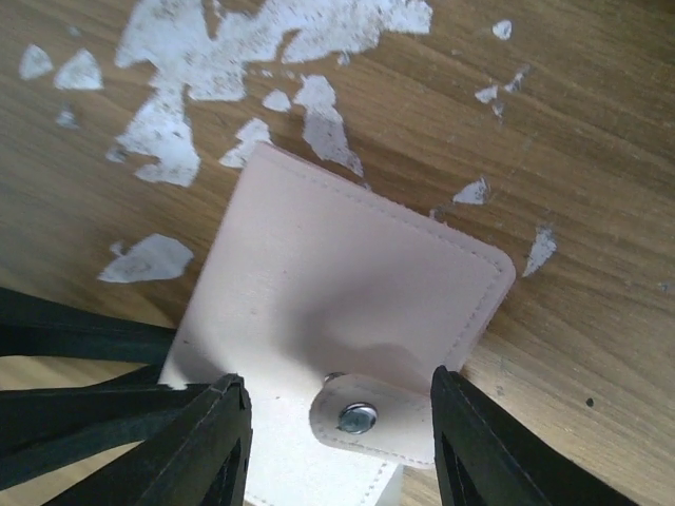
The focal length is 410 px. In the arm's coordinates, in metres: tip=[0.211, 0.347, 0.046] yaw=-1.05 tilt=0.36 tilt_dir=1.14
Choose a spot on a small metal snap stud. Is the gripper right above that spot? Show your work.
Small metal snap stud: at (357, 419)
Going straight down, the gripper lands at: (346, 385)
Offset right in the image ≈ 0.003 m
Offset up in the image ≈ -0.010 m
Image right, in the arm's axes = (cos(yaw), sin(yaw)) = (cos(-1.05), sin(-1.05)) = (0.498, -0.867)
Image up, in the arm's axes = (-sin(yaw), cos(yaw)) = (0.867, 0.498)
Move = offset right × image right + offset up × image up = 0.003 × (0.498, -0.867) + (-0.010) × (0.867, 0.498) = (-0.007, -0.008) m
New position = tip + move = (0.211, 0.347) + (-0.007, -0.008) = (0.204, 0.339) m
Length of the move = √((-0.007)² + (-0.008)²) = 0.011 m
Lined up (within 0.02 m)? 0.011 < 0.02, so yes
